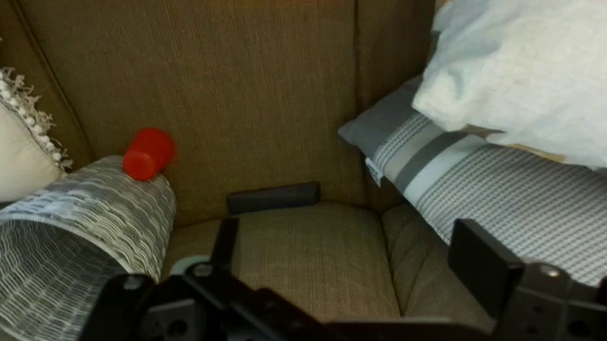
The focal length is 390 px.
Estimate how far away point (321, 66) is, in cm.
64.6
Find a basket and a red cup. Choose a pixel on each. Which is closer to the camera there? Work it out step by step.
Basket: at (84, 232), depth ≈ 50.4 cm
Red cup: at (148, 155), depth ≈ 65.4 cm
Depths: 50.4 < 65.4
Answer: basket
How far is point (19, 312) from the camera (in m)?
0.64
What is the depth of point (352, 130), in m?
0.67
